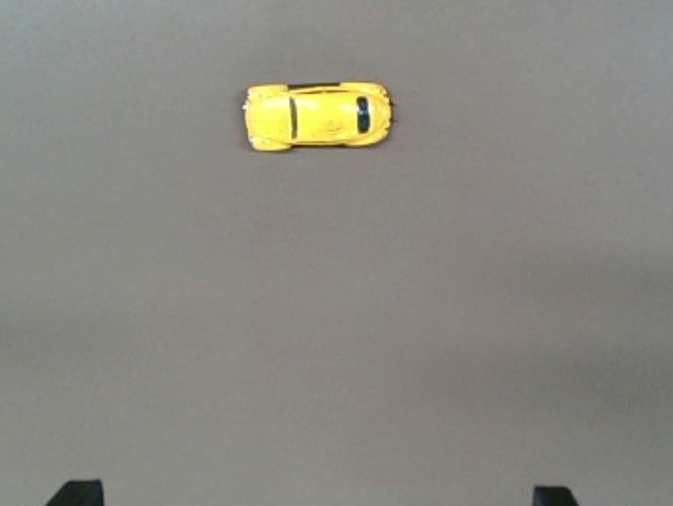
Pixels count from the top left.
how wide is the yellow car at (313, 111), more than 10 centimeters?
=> No
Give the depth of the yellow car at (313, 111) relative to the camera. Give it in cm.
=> 51.7 centimeters
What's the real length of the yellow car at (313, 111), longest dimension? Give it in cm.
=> 10.7 centimeters
